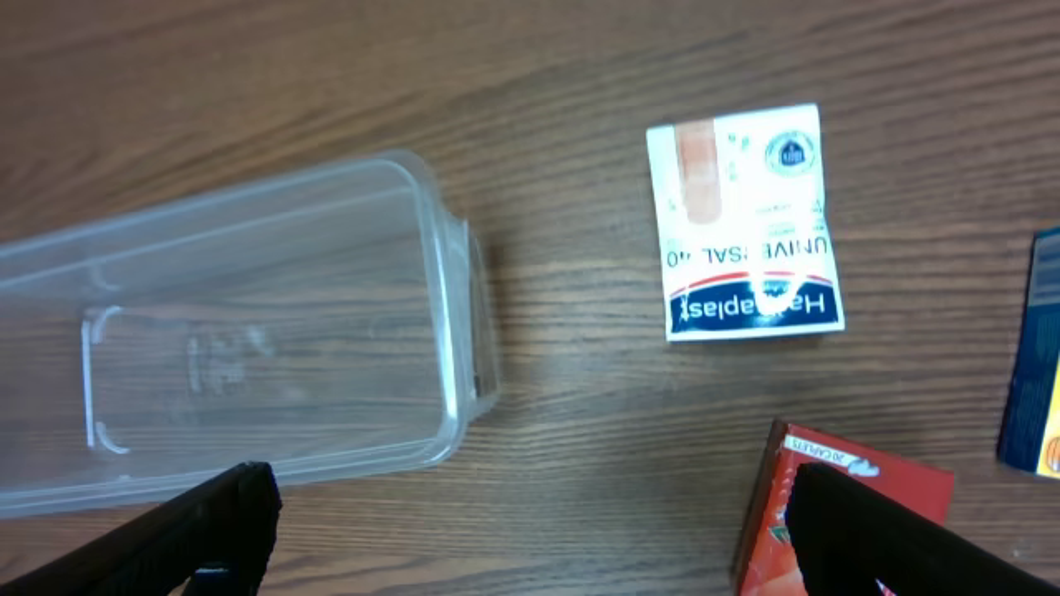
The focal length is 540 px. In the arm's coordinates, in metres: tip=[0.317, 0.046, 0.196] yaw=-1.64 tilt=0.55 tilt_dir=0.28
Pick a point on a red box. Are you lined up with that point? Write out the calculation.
Red box: at (918, 485)
Where the gripper would land: (602, 392)
Error right in the picture ~ 0.139 m
Error up in the picture ~ -0.033 m
Picture right, in the arm's axes = (cos(yaw), sin(yaw)) = (cos(-1.64), sin(-1.64)) = (-0.069, -0.998)
Picture up, in the arm's axes = (-sin(yaw), cos(yaw)) = (0.998, -0.069)
Move = error right * picture right + error up * picture up = 0.139 * (-0.069, -0.998) + (-0.033) * (0.998, -0.069) = (-0.043, -0.136) m
Target = tip + move = (0.317, 0.046) + (-0.043, -0.136) = (0.274, -0.090) m
Distance to move = sqrt((-0.043)**2 + (-0.136)**2) = 0.143 m
Lined up (within 0.02 m)? 0.143 >= 0.02, so no
